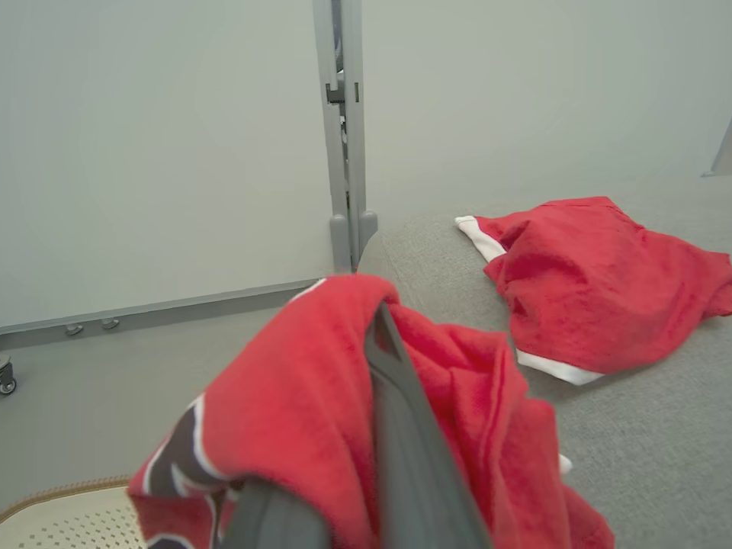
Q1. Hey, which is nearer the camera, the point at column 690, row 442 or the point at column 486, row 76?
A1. the point at column 690, row 442

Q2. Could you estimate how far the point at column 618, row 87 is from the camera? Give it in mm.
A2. ~819 mm

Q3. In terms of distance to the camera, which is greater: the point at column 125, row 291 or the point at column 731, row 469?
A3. the point at column 125, row 291

